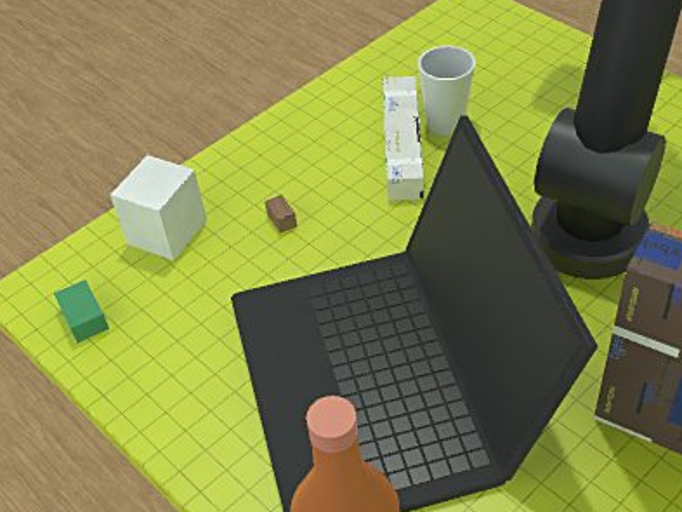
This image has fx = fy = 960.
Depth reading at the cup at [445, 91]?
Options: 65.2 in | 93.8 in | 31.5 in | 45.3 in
45.3 in
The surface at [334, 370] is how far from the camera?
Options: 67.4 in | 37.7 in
37.7 in
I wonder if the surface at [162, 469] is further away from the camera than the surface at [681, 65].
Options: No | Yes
No
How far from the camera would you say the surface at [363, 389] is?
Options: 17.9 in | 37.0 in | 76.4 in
37.0 in
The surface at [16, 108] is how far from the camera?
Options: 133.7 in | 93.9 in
93.9 in
